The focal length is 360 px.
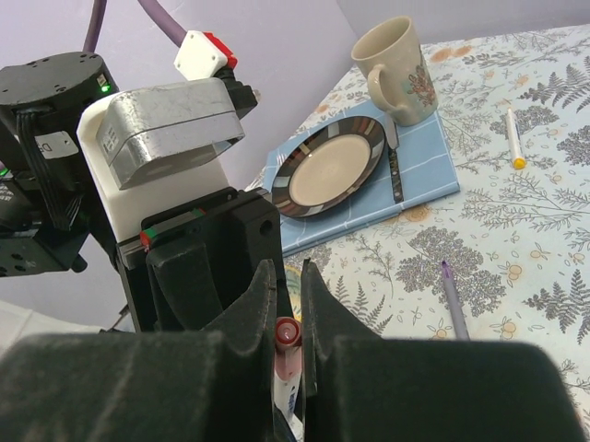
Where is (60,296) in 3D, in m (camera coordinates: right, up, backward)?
(-0.455, -0.138, -0.695)

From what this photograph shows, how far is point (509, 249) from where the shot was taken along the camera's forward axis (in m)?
0.361

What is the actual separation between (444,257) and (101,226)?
1.113 feet

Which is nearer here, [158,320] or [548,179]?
[158,320]

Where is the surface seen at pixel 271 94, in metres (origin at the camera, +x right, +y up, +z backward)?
(-0.053, 0.292, -0.806)

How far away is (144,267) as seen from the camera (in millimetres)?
148

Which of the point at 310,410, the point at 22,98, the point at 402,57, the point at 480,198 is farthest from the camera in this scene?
the point at 402,57

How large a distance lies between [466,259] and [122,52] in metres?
0.643

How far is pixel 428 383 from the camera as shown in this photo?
1.26 inches

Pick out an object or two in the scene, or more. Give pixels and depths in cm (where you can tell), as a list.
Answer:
- purple pen (452, 302): 35.7 cm
- plate (367, 138): 57.2 cm
- pink cap (288, 331)

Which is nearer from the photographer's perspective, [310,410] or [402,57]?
[310,410]

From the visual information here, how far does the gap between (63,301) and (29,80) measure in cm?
65.7

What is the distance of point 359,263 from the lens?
18.29 inches

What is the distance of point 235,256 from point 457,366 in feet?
0.481

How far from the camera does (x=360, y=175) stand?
0.536 meters

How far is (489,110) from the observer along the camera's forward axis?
483 mm

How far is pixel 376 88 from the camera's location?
0.513 metres

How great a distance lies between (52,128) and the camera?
167mm
